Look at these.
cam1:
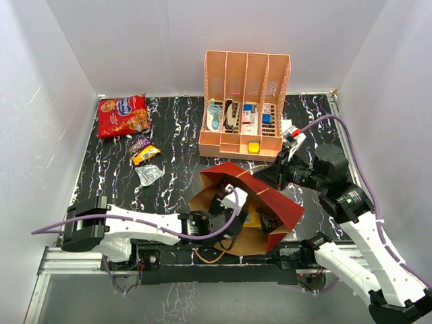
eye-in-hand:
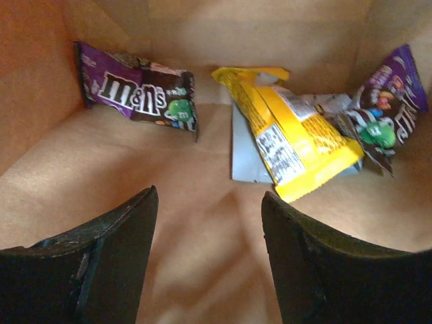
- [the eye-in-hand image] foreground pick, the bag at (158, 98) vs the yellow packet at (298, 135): the yellow packet
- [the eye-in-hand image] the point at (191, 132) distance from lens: 22.6 cm
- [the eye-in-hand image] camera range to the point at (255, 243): 16.0 cm
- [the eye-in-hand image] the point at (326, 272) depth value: 6.6 cm
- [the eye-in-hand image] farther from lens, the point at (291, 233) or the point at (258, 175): the point at (258, 175)
